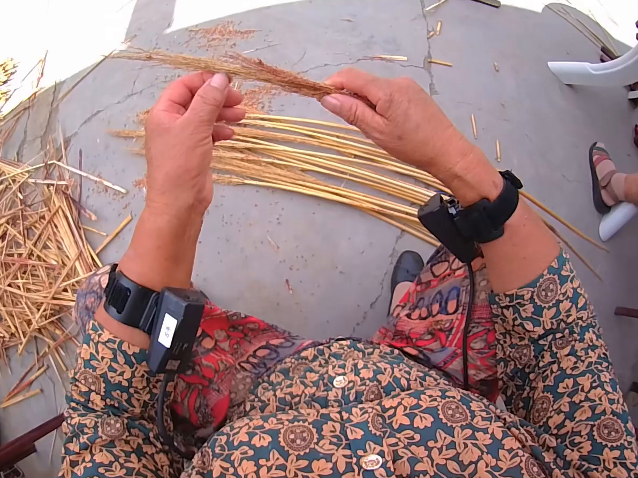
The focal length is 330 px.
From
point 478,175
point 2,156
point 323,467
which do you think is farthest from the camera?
point 2,156

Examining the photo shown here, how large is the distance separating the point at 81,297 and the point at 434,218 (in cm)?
36.2

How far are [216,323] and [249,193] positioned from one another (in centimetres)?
42.3

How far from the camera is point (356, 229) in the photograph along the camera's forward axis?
74.8cm

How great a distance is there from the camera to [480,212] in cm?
25.4

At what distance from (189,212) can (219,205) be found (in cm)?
52.0

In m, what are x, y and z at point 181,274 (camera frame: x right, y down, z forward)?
(-0.112, 0.029, 0.253)

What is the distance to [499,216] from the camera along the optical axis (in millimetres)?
248

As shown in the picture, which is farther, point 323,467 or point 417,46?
point 417,46

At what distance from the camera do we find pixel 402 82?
0.805 ft

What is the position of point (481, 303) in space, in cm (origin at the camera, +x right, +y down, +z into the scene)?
(18.1, 6.6, 32.7)

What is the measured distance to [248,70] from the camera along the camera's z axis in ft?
0.81

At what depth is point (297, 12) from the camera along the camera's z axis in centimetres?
84.4

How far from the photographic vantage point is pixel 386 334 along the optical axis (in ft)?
1.53

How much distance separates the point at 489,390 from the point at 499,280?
0.16m

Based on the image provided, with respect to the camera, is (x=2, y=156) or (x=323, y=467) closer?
(x=323, y=467)

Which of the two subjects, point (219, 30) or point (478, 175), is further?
point (219, 30)

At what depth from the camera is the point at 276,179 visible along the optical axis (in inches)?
29.02

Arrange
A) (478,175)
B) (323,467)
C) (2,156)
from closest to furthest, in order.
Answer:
(323,467) → (478,175) → (2,156)

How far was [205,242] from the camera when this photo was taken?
0.74 meters

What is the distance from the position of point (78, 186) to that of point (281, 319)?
2.227 ft

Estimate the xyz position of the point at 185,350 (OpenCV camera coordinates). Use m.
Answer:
(-0.098, 0.084, 0.223)

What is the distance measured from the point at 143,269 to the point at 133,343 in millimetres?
63
